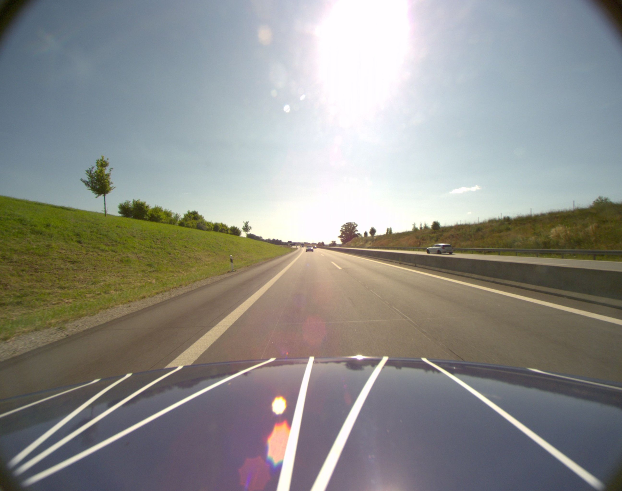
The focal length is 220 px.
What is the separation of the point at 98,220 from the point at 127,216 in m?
11.9

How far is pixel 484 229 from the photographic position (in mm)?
35350

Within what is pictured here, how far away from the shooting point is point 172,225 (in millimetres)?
30995

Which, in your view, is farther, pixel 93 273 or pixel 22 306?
pixel 93 273

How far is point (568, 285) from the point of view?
18.1 feet

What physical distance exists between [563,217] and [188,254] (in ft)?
137

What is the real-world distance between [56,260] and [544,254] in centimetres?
3752

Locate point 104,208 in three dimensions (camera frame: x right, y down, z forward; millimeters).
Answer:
(-17966, -3415, 18938)

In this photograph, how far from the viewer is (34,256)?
28.7 ft

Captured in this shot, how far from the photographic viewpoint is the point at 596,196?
30.3 metres

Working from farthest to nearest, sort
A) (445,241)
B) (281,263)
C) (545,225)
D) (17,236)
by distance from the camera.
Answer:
(445,241)
(545,225)
(281,263)
(17,236)

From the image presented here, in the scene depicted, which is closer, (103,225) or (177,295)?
(177,295)

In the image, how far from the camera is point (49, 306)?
709cm

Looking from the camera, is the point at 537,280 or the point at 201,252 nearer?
the point at 537,280

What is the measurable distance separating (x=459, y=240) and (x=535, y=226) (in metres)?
11.2

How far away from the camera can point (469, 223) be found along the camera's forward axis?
43818 millimetres

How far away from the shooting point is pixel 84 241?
11472 millimetres

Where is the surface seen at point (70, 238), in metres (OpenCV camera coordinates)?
(-12.16, -0.47, 10.99)

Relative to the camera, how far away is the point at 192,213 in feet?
132

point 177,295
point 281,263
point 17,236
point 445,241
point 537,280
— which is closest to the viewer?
point 537,280

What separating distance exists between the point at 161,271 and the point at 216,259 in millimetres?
8978

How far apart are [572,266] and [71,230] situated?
1118 inches

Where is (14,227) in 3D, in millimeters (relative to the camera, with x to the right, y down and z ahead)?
(-12931, -894, 9492)
